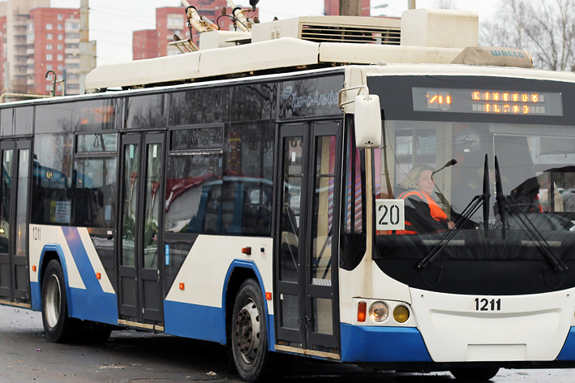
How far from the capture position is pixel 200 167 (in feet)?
41.3

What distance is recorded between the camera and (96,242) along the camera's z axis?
14.6 metres

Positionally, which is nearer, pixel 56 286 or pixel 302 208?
pixel 302 208

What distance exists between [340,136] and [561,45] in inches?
2180

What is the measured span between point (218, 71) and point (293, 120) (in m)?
1.87

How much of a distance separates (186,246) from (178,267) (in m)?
0.26

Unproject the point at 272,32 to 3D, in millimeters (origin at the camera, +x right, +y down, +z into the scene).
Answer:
(-137, -1485, 12198)

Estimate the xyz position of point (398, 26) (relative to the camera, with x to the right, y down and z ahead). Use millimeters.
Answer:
(1045, -1553, 12275)

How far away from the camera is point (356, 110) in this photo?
32.2ft

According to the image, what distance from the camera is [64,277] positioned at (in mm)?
15460

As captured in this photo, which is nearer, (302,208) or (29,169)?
(302,208)

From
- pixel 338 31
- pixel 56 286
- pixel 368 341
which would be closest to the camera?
pixel 368 341

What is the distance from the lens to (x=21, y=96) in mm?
17361

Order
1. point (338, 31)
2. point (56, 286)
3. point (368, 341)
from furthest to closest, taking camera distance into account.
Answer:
point (56, 286) → point (338, 31) → point (368, 341)

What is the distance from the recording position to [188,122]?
1291 centimetres

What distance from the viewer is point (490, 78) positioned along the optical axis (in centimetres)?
1063

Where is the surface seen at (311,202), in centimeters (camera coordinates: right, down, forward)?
(20, 9, 1075)

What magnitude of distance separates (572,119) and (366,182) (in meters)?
1.90

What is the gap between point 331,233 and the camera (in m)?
10.4

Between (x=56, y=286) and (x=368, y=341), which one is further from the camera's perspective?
(x=56, y=286)

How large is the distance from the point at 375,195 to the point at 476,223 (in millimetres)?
853

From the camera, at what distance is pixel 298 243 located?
10.9 metres

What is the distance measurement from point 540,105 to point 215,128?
3273 millimetres
